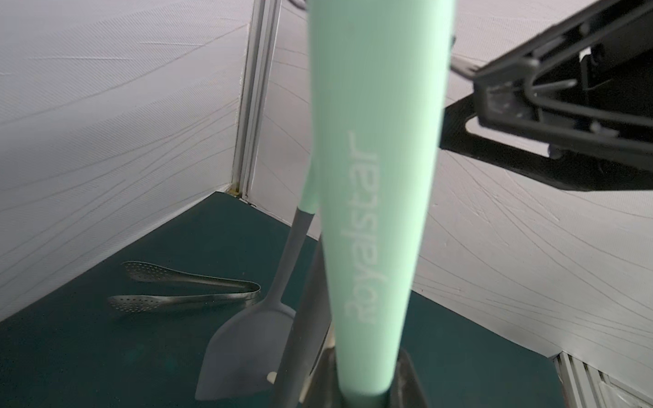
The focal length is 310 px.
* **more distant: the spot at (412, 87) or the spot at (579, 399):** spot at (579, 399)
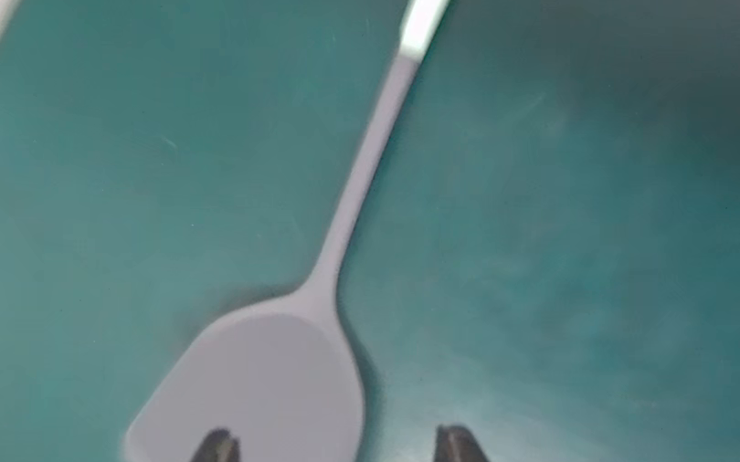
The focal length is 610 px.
* **more distant: the spot at (383, 284) or the spot at (57, 159):** spot at (57, 159)
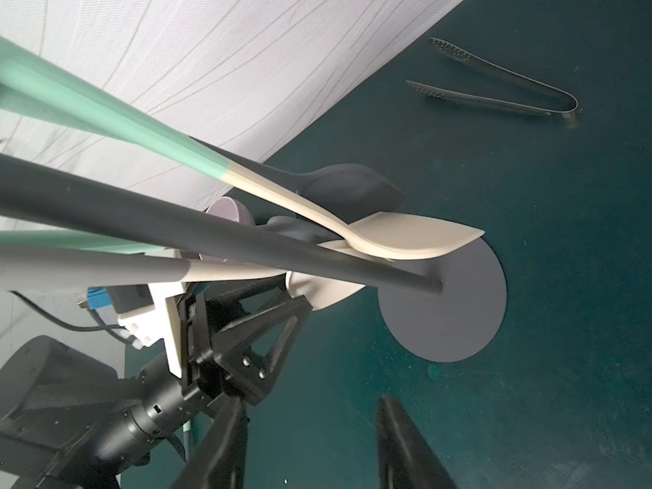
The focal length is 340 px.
* **more distant: the spot at (560, 64) or the spot at (451, 125):** spot at (451, 125)
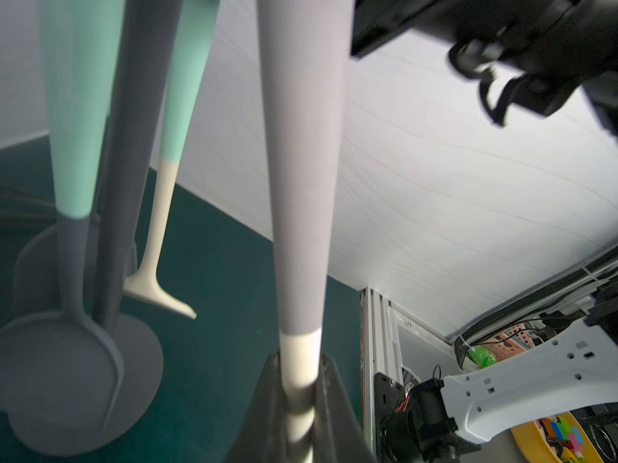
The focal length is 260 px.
* **more distant: the spot at (223, 259) or the spot at (481, 255):** spot at (481, 255)
